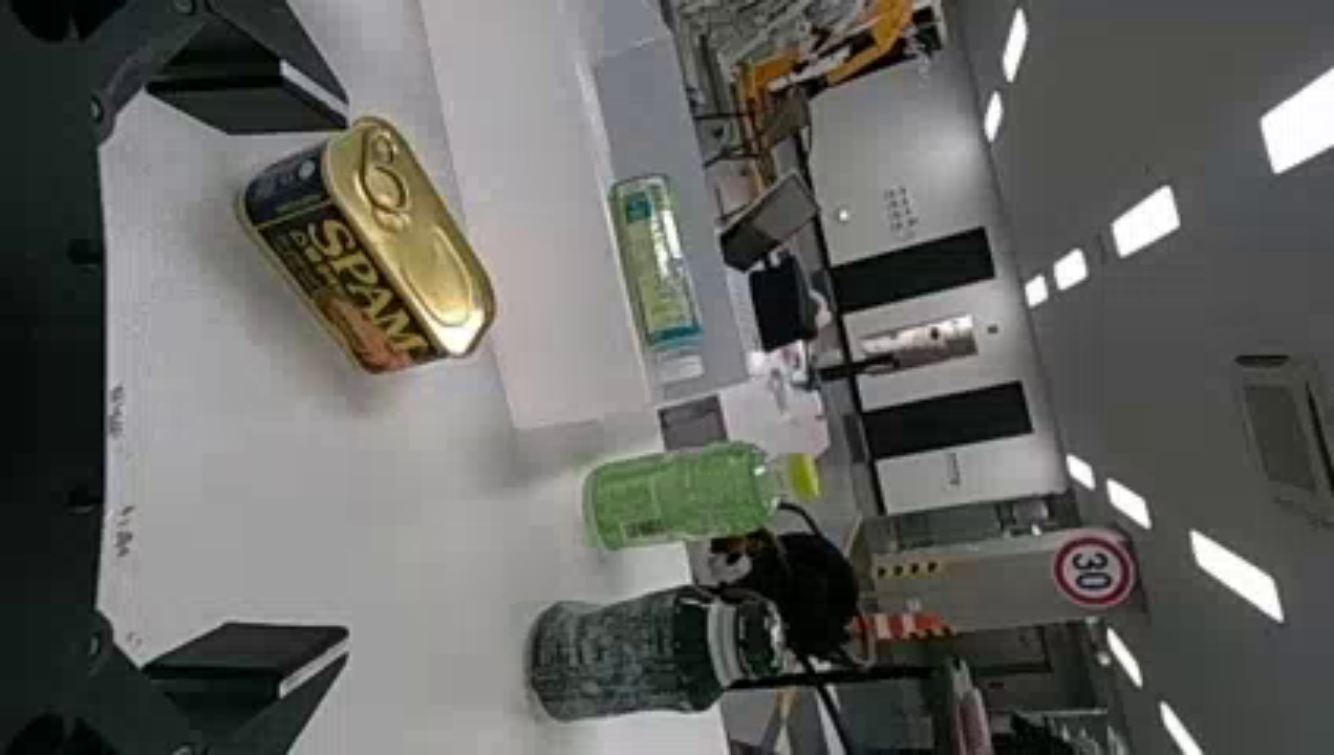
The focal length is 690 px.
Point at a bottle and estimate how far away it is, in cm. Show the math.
Pixel: (703, 495)
Opposite edges: (587, 509), (815, 477)
Size in pixels = sqrt((815 - 587)^2 + (509 - 477)^2) = 230 px
Real size: about 15.4 cm
Distance from the camera = focal length * real size / size in pixels = 690 * 15.4 / 230 = 46.2 cm
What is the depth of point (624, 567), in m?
0.502
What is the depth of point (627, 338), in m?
0.372
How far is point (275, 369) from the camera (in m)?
0.262
